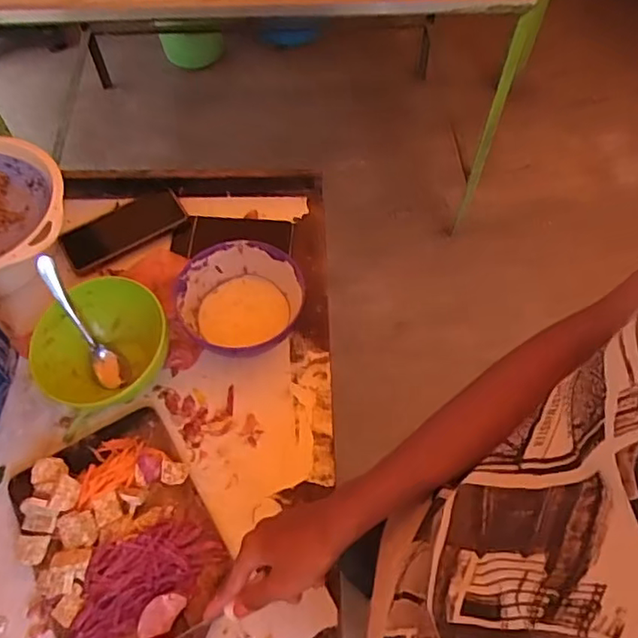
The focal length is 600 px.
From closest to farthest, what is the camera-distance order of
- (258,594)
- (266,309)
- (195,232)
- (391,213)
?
(258,594) < (266,309) < (195,232) < (391,213)

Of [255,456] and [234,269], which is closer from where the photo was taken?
[255,456]

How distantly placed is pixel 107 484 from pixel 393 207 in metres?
1.423

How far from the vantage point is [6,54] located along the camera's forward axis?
2149 millimetres

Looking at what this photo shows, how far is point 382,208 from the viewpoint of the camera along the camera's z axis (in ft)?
6.179

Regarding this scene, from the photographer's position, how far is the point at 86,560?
1.952 feet

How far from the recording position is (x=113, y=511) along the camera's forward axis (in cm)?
62.7

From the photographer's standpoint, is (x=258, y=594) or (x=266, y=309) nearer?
(x=258, y=594)

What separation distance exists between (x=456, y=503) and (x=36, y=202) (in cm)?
67.8

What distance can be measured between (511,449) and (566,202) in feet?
5.493

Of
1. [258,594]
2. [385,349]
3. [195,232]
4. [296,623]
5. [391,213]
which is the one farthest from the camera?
[391,213]

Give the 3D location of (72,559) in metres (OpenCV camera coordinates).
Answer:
(-0.234, 0.229, 0.592)

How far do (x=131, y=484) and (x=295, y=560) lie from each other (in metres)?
0.229

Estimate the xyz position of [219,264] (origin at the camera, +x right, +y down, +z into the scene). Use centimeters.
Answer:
(-12.4, -6.8, 75.1)

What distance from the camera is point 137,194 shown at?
869 mm

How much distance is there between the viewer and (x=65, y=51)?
2125 mm

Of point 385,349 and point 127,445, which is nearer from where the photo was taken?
point 127,445

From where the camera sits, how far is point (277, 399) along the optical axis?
2.348 ft

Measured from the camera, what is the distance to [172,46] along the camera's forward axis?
6.832 ft

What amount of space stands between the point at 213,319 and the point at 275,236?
0.172m

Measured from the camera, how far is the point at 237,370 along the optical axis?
735 millimetres

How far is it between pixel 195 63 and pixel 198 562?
6.508ft

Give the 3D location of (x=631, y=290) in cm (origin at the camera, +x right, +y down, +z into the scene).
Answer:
(19.0, -1.7, 35.3)
